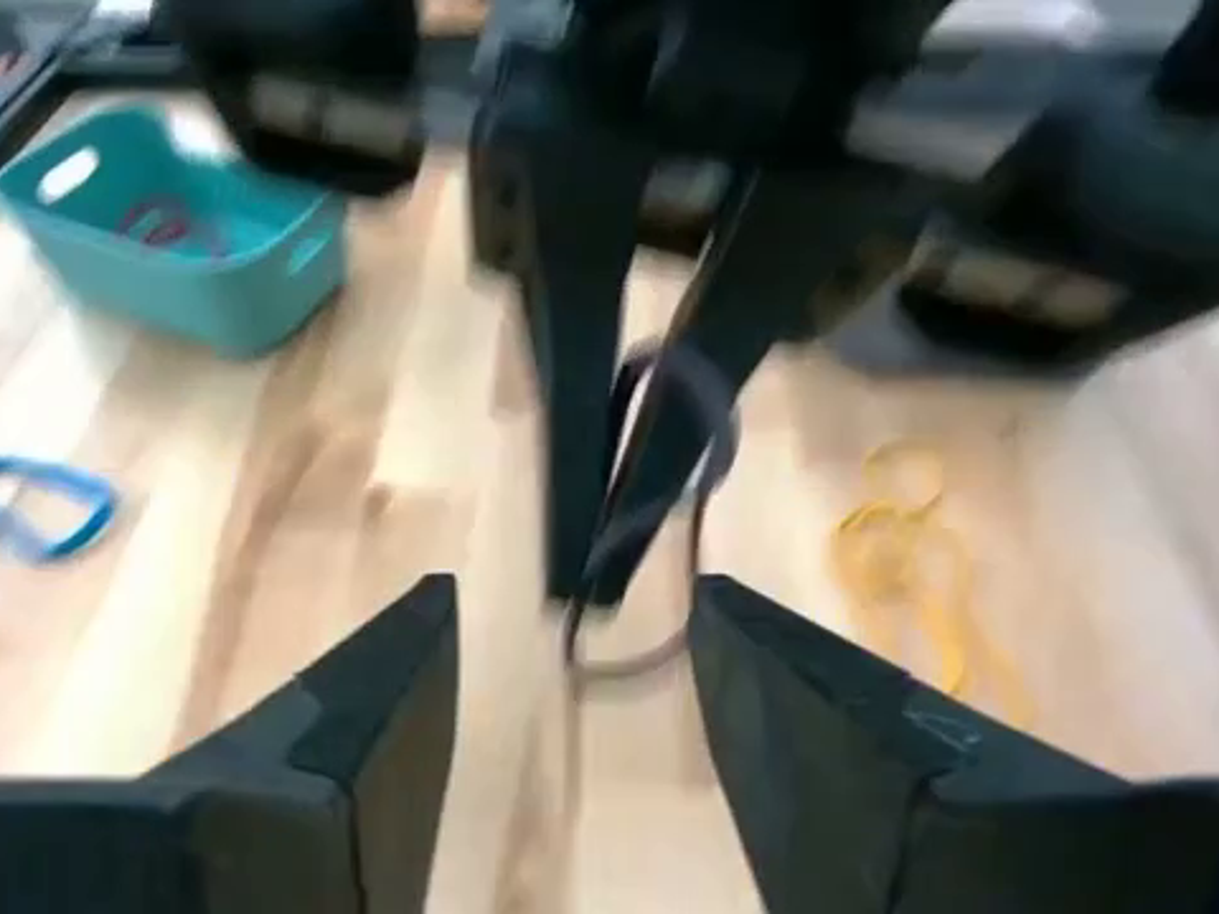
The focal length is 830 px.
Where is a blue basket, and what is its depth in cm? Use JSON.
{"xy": [232, 283], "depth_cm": 34.1}
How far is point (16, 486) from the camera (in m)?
0.335
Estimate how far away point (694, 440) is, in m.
0.135
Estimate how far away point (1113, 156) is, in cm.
12.7
